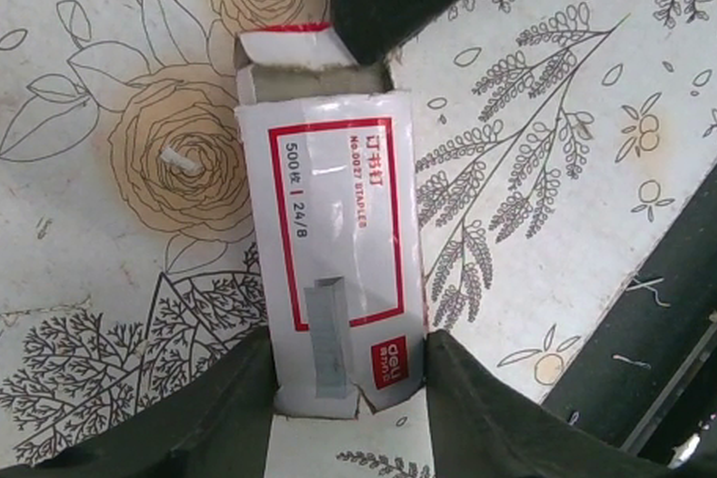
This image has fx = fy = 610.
### If you measured the box at pixel (326, 132) with a tape, what would you get along its longest side?
8.3 centimeters

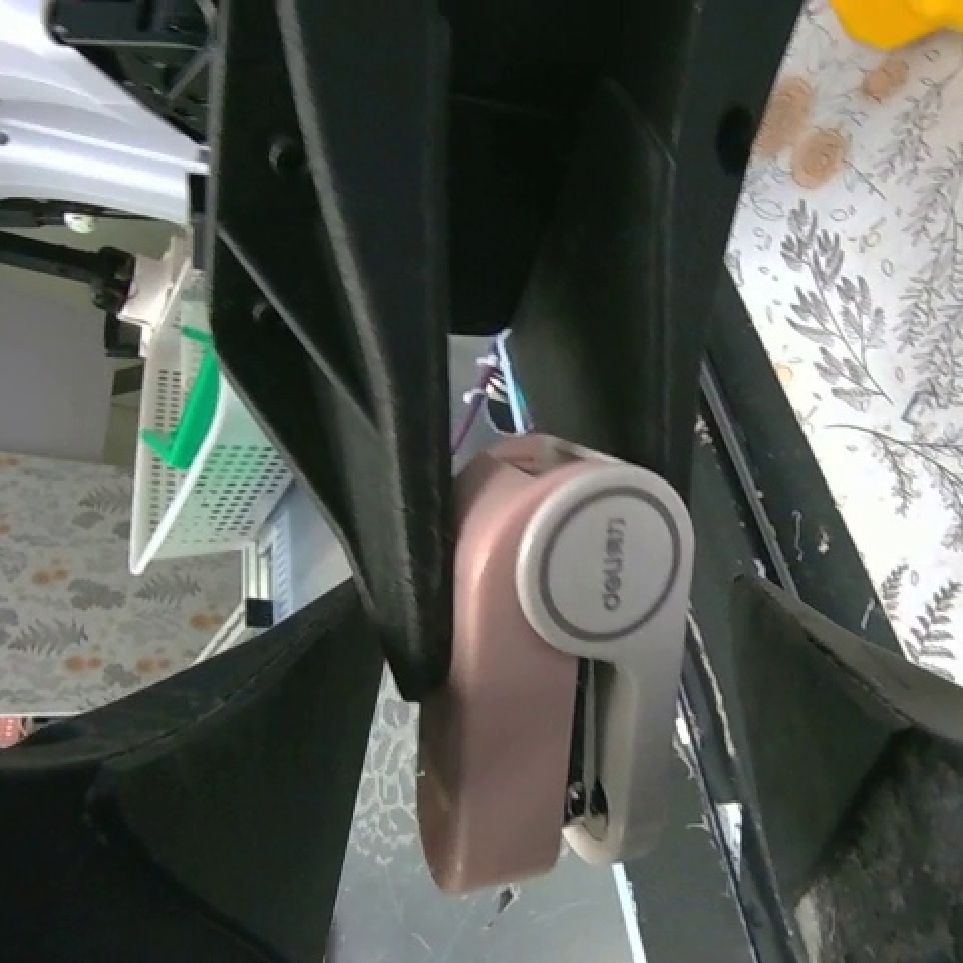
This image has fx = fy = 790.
### If you measured the pink stapler at pixel (546, 733) with a tape, what would you get along its longest side?
6.2 centimeters

